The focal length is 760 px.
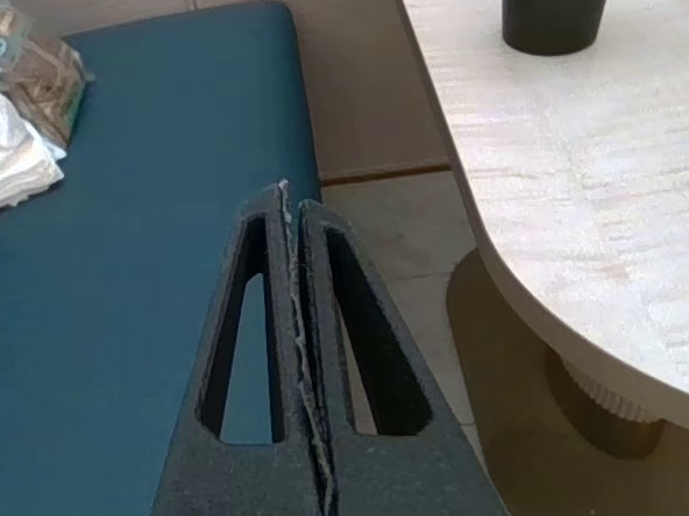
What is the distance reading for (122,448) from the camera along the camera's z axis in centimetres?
63.8

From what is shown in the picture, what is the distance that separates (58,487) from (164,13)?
3.238 ft

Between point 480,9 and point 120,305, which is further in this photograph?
point 120,305

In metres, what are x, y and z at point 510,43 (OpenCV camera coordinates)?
(0.109, -0.146, 0.543)

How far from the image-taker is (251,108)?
1040mm

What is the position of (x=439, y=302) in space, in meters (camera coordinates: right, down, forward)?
(0.156, 0.079, 1.379)

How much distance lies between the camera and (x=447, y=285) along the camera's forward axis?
4.626ft

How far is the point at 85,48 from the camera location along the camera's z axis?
1.23 metres

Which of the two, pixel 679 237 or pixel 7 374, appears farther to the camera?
pixel 7 374

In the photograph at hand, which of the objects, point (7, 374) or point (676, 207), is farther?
point (7, 374)

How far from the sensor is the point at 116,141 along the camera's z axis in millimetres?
1004

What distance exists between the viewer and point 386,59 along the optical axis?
1510 mm

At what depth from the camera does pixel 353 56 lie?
1.49 metres

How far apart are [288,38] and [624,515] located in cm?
83.1

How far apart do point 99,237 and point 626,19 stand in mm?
576

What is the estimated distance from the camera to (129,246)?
0.84m

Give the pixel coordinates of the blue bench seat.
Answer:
(76, 306)

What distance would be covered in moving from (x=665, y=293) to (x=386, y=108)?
1260 millimetres
